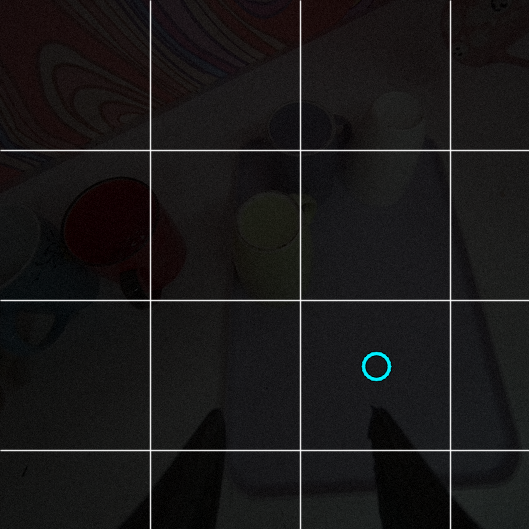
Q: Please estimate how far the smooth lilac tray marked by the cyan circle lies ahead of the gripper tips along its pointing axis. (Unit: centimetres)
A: roughly 16.2 cm
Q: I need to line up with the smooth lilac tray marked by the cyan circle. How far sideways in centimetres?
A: right: 8.2 cm
